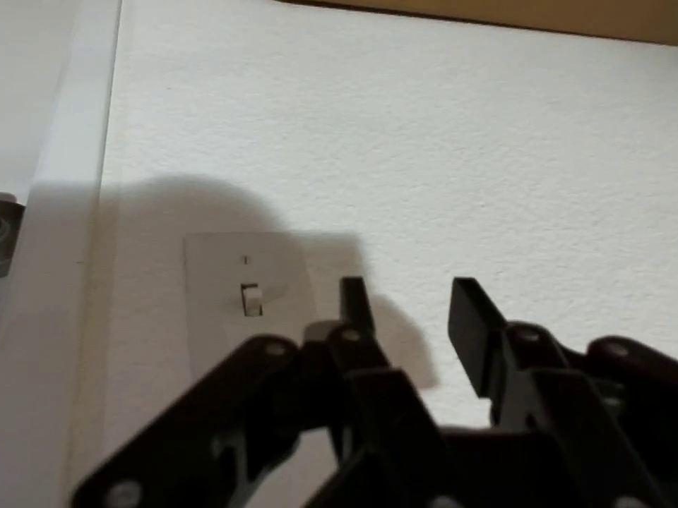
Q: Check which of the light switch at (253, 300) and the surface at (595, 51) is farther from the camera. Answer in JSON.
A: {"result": "surface at (595, 51)"}
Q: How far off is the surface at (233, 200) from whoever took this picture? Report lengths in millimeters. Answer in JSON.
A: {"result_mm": 359}
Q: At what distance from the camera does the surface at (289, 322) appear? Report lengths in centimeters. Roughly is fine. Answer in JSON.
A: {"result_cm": 29}
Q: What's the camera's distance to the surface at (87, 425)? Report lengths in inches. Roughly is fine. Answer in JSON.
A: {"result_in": 9}
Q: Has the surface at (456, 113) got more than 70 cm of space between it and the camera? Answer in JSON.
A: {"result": false}
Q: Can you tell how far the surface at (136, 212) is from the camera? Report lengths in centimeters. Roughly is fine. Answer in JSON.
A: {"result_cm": 33}
